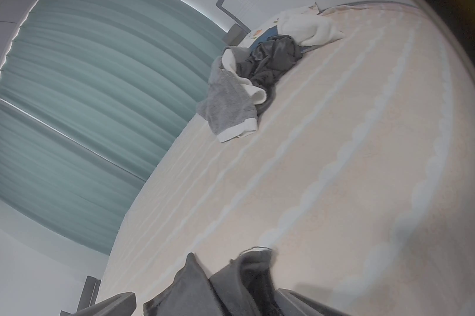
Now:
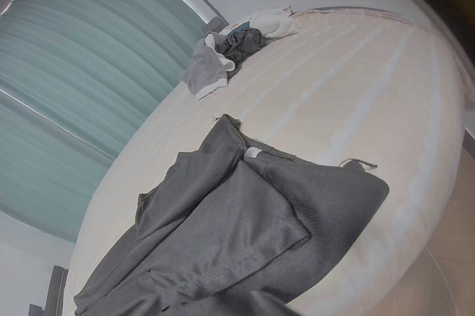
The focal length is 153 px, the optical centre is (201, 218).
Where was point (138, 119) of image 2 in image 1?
[166, 139]
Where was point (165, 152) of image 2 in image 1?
[180, 226]
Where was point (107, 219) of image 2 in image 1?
[127, 272]
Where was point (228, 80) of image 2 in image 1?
[258, 120]
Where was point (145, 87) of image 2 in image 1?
[170, 106]
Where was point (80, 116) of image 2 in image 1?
[108, 138]
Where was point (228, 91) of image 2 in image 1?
[259, 144]
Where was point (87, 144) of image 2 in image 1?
[117, 165]
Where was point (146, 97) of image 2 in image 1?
[173, 116]
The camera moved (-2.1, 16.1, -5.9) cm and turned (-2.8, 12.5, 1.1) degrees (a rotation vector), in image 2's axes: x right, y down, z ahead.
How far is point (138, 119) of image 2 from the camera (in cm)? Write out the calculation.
In image 1: (166, 139)
Lens distortion: too large to triangulate
Depth ≈ 131.6 cm
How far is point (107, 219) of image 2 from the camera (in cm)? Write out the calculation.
In image 1: (127, 272)
Lens distortion: too large to triangulate
Depth ≈ 47.0 cm
